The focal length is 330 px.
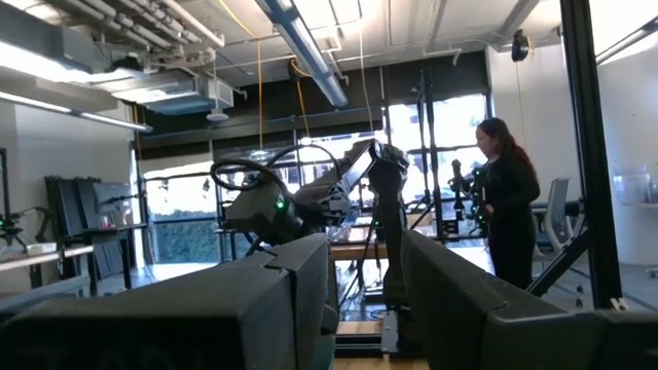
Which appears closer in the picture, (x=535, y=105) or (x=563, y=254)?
(x=563, y=254)

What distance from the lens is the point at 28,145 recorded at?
3456 mm

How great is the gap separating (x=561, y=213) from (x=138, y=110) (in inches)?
207.80

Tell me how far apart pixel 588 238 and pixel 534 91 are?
3911 mm

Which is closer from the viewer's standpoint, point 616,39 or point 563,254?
point 563,254

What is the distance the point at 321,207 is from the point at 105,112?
186.78 inches

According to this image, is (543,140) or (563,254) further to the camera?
(543,140)

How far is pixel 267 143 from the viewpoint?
181.60 inches

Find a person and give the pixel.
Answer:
(506, 195)

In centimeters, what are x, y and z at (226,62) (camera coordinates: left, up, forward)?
(131.0, 156.0, 410.0)

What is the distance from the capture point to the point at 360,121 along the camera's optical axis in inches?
176.59

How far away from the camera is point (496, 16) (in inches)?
142.90

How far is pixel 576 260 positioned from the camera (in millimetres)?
664

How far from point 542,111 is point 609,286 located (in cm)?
385.1

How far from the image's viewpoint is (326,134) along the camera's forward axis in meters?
4.534

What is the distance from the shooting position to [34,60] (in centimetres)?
275.0

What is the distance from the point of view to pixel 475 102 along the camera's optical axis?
4.159 m

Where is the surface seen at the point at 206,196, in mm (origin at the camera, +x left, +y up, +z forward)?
(1735, -117, 4562)
